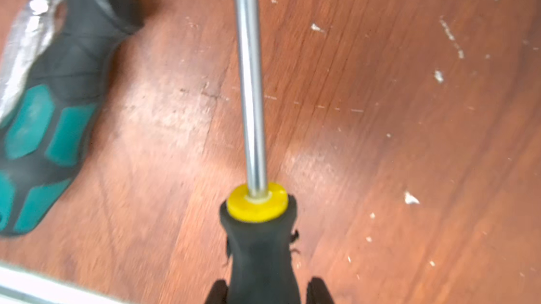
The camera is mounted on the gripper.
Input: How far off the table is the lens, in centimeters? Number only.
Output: 14.0
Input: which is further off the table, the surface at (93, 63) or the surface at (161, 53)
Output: surface at (93, 63)
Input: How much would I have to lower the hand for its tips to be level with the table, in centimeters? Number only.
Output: 6.3
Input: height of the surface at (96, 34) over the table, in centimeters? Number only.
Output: 2.7
